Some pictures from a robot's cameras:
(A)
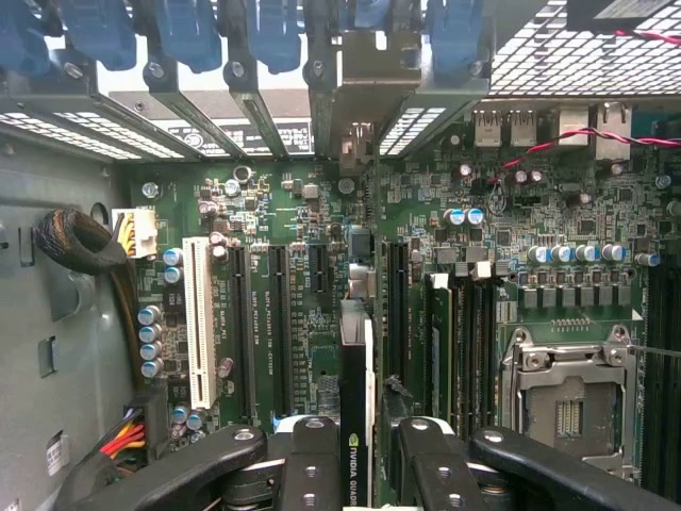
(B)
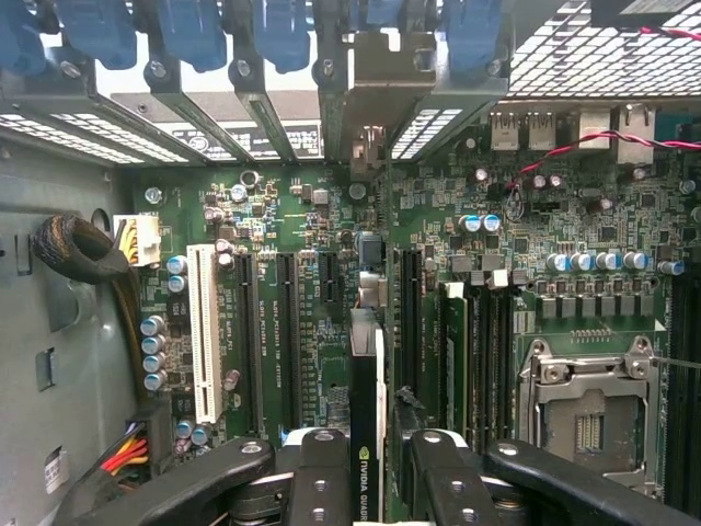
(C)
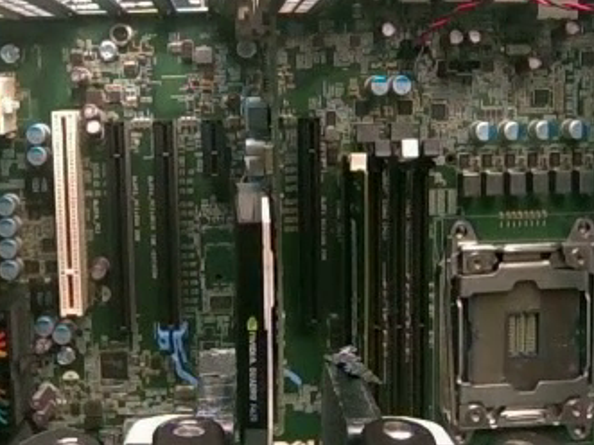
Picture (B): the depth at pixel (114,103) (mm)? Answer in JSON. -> {"answer_mm": 111}
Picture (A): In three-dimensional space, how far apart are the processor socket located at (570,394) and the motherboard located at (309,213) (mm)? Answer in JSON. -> {"answer_mm": 173}
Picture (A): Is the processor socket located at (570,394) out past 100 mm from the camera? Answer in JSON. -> {"answer": true}
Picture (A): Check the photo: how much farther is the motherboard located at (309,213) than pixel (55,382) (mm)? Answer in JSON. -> {"answer_mm": 54}
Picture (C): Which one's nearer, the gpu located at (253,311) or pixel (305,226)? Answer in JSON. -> {"answer": "gpu located at (253,311)"}
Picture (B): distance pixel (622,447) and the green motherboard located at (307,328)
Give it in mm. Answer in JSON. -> {"answer_mm": 180}
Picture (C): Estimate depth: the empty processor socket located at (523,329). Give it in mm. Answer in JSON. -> {"answer_mm": 329}
